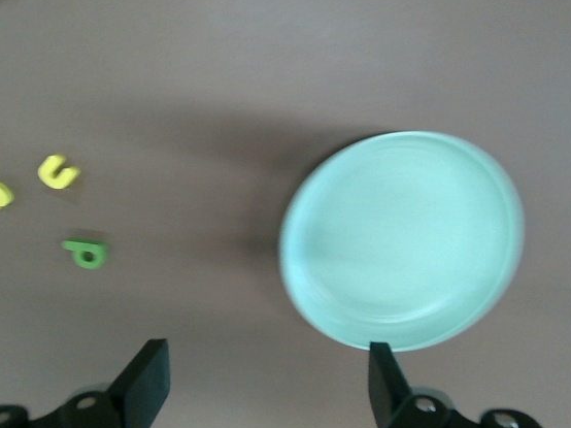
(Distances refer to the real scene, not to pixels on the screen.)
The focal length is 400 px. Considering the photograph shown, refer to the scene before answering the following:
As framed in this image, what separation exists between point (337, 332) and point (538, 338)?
0.206 m

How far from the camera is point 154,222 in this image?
1.143ft

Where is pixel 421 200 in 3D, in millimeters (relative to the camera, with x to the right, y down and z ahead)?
(116, -11, 337)

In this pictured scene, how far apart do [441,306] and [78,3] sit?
38.7cm

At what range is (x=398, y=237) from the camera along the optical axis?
0.347 metres

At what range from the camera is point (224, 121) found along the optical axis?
32.1 cm

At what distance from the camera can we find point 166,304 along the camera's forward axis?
1.226 feet

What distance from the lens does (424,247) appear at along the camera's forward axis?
13.78 inches

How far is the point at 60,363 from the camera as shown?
394 mm

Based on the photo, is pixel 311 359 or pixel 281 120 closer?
pixel 281 120

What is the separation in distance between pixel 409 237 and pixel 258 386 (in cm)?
21.2

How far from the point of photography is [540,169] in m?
0.333

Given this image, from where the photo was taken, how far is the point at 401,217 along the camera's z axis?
13.45 inches

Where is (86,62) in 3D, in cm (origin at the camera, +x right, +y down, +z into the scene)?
(-15.3, -11.6, 30.7)

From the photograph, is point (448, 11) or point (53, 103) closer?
point (448, 11)

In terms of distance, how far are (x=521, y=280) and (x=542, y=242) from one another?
0.131 ft

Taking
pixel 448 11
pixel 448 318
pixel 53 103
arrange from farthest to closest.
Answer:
pixel 448 318, pixel 53 103, pixel 448 11

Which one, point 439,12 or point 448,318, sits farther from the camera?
point 448,318

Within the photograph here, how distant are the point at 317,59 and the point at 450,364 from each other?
0.318 meters

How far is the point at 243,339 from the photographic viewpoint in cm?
38.5

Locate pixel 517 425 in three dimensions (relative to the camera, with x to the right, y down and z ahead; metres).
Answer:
(0.057, 0.052, 0.096)

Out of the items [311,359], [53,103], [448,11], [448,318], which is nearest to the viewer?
[448,11]

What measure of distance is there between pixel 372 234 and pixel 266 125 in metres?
0.130
